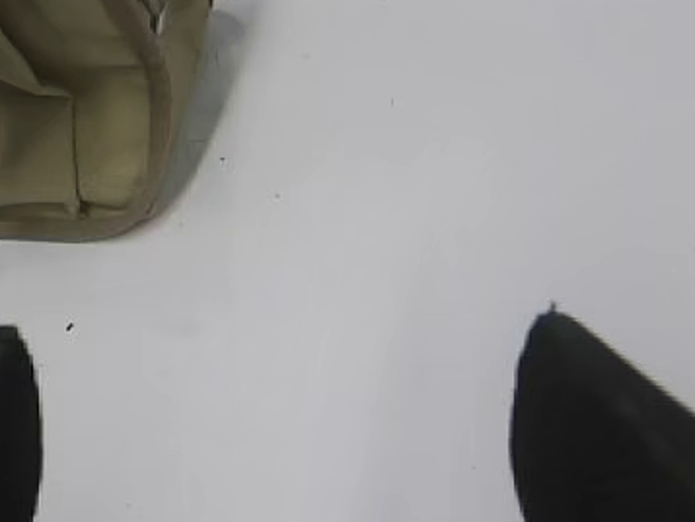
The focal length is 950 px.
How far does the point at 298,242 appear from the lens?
0.405 meters

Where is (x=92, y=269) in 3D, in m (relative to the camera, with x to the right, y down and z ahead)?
(-0.109, 0.004, 0.403)

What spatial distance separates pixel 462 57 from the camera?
459 millimetres

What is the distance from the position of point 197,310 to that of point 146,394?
40mm

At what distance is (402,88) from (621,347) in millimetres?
159

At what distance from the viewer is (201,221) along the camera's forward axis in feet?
1.359

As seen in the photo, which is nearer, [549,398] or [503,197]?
[549,398]

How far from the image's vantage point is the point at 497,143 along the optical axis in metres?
0.429

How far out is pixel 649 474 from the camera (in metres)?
0.086

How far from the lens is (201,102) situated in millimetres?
452

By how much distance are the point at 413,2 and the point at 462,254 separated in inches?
6.04

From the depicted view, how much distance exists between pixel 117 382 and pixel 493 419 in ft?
0.473

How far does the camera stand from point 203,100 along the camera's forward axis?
0.453m

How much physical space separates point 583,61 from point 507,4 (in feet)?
0.169

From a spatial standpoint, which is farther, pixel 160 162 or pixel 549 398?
pixel 160 162

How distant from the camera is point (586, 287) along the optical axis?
0.387 m

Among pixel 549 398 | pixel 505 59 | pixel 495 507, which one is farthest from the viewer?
pixel 505 59

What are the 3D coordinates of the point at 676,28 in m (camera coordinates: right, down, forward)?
(0.156, -0.111, 0.461)

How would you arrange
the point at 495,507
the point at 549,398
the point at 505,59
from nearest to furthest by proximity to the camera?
the point at 549,398
the point at 495,507
the point at 505,59

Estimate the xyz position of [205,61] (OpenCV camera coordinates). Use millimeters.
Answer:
(-71, -99, 467)

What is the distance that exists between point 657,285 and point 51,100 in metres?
0.250

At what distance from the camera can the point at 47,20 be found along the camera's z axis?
0.336 meters
